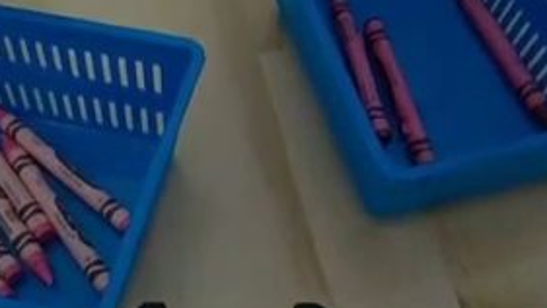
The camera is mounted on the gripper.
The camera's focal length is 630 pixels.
Input: Depth to point [435, 100], please.
(A) 104.1cm (B) 15.4cm (C) 55.1cm (D) 29.1cm
Output: (D)
Input: Estimate the camera's range to point [160, 219].
(A) 14.5cm (B) 25.5cm (C) 8.2cm
Output: (B)
Input: When you look at this picture and think about how far things are from the camera, which would you say is nearer, point [226, 51] or point [211, 258]?
(A) point [226, 51] (B) point [211, 258]
Output: (B)
Input: What's the distance to point [357, 227] from the camera position?
(A) 25.9cm (B) 8.8cm (C) 15.1cm
Output: (A)
Input: I need the actual distance from point [211, 258] to point [0, 244], not the on-screen one.
(A) 33.1cm (B) 65.8cm (C) 8.4cm (D) 16.7cm
Output: (C)
